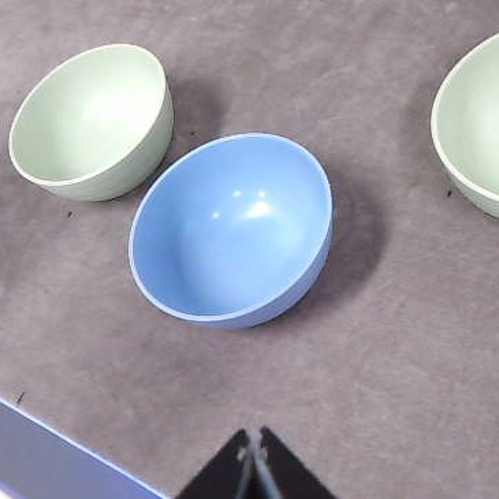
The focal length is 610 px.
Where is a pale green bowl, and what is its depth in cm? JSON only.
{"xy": [95, 122], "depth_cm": 52.6}
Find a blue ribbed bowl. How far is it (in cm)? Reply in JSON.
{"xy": [233, 226], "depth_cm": 44.1}
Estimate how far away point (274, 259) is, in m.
0.423
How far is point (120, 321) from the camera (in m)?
0.450
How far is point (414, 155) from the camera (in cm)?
42.6
